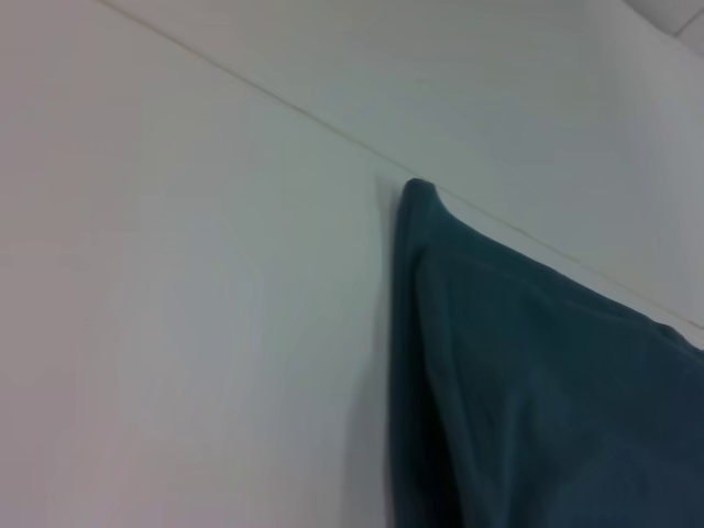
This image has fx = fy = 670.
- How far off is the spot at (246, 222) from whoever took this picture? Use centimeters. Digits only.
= 25.6
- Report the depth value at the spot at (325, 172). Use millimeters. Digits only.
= 302
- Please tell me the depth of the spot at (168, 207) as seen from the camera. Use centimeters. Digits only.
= 23.9
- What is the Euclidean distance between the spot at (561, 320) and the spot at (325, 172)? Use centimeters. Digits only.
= 13.9
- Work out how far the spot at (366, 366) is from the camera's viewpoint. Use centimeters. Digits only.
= 24.7
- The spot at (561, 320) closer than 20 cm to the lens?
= No
